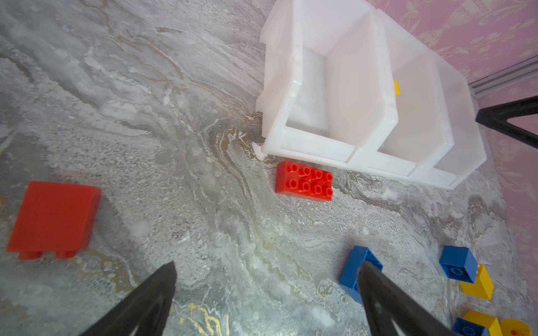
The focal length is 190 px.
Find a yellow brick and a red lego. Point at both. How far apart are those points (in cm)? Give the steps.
Yellow brick: at (480, 289), depth: about 30.7 cm
Red lego: at (301, 181), depth: about 20.2 cm
Gap across the image: about 35.6 cm
Depth gap = 30.7 - 20.2 = 10.5 cm
Total distance = sqrt(gap across the image^2 + depth gap^2) = sqrt(35.6^2 + 10.5^2) = 37.1 cm
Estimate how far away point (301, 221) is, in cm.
21.4
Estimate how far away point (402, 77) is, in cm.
29.7
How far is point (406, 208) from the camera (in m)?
0.31
